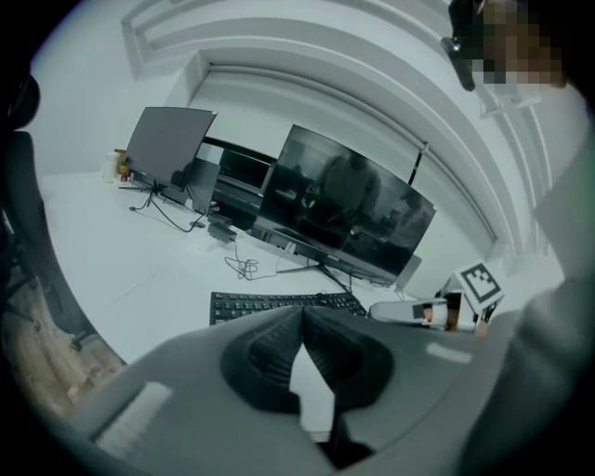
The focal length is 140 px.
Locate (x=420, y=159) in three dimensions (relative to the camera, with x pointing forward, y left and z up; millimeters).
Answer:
(778, -906, 585)

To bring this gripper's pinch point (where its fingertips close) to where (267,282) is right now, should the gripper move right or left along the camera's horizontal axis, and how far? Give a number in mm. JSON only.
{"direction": "left", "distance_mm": 105}

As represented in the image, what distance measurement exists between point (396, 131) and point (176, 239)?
54.04 inches

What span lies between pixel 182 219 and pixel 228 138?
66.6cm

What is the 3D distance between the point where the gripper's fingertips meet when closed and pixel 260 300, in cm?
21.5

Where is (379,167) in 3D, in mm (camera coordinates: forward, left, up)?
(403, -265, 231)

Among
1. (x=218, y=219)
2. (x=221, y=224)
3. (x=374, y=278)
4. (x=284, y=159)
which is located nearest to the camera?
(x=284, y=159)

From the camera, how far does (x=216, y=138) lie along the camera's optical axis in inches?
30.23

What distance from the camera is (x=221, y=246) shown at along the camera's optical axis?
0.46 meters

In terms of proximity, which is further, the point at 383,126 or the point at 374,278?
the point at 383,126

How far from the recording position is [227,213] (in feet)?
3.27

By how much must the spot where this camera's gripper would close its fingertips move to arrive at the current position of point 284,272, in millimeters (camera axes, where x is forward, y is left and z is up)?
(371, 61, -73)

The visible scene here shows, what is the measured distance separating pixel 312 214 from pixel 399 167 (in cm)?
84.8

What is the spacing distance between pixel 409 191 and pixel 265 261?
0.59 meters

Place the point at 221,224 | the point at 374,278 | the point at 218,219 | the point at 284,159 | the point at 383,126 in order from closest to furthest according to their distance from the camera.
the point at 284,159 < the point at 221,224 < the point at 218,219 < the point at 374,278 < the point at 383,126

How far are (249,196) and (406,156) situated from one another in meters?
1.17

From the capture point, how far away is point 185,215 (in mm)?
533

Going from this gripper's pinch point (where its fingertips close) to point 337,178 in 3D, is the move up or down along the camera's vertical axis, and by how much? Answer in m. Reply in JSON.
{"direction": "up", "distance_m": 0.242}

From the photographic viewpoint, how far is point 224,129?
75.4 centimetres

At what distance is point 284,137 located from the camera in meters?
0.78

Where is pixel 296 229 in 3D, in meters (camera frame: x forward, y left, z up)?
(0.474, 0.014, 0.027)

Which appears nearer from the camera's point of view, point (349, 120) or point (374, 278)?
point (374, 278)

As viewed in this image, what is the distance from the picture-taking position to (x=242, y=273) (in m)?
0.38

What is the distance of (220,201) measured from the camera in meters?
0.97

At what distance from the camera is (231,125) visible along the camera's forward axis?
74.9 cm

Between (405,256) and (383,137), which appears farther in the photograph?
(383,137)

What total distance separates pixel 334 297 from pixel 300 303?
136mm
